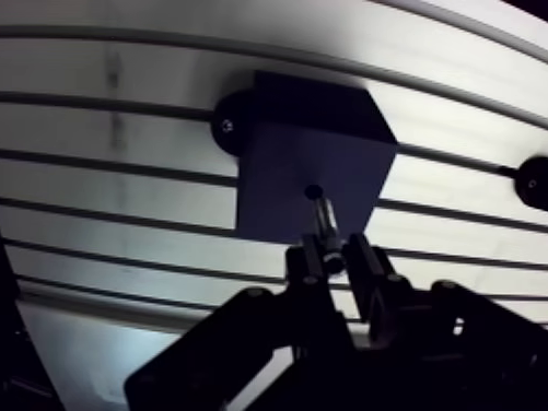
The surface at x=73, y=54 sits 9 in from the camera.
The camera is separated from the surface at x=392, y=280 by 5 in.
The camera is separated from the surface at x=36, y=246 by 14 in.
Taking depth into account, the surface at x=83, y=272 and the surface at x=36, y=246 are 2 in apart.
From the viewpoint of this photo, the surface at x=83, y=272 is 14 in away.
The vector from the surface at x=0, y=159 to the surface at x=392, y=280 has a length of 12 in.
The actual distance between the surface at x=97, y=57 and the surface at x=526, y=237 is close to 15 in.
Of the surface at x=97, y=57 and the surface at x=0, y=159, the more distant from the viewpoint is the surface at x=0, y=159.
